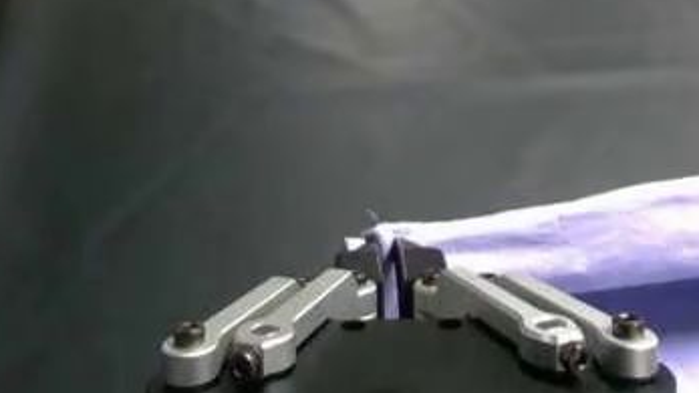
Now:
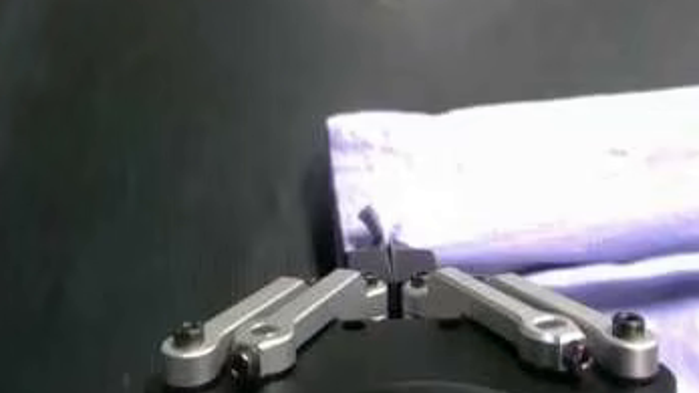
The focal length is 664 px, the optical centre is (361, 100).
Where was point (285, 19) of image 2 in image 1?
[280, 165]
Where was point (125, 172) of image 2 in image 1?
[110, 355]
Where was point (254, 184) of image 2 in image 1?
hidden
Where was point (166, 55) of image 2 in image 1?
[153, 205]
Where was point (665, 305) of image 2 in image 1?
out of view
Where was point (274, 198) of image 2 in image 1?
out of view
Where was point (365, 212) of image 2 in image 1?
out of view
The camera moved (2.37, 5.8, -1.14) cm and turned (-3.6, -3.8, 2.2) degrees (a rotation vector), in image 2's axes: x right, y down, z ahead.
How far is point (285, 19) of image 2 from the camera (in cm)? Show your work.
Same point in image 1: (280, 165)
Lens distortion: small
With the camera's turn undone = (280, 165) rotated by (3.6, 3.8, -2.2) degrees = (326, 125)
Parallax in y = 125 - 19 = 106 px
Pixels from centre = 125 - 100 = 25 px
Depth = (focal length * move down - pixels from centre * move ahead) / parallax = (664 * 5.8 - 25 * (-1.14)) / 106 = (3851.2 - (-28.5)) / 106 = 3879.7 / 106 = 36.6 cm
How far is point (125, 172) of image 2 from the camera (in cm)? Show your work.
Same point in image 1: (110, 355)
Lens distortion: small
With the camera's turn undone = (110, 355) rotated by (3.6, 3.8, -2.2) degrees = (173, 311)
Parallax in y = 311 - 172 = 139 px
Pixels from centre = 311 - 100 = 211 px
Depth = (focal length * move down - pixels from centre * move ahead) / parallax = (664 * 5.8 - 211 * (-1.14)) / 139 = (3851.2 - (-240.54)) / 139 = 4091.74 / 139 = 29.4 cm
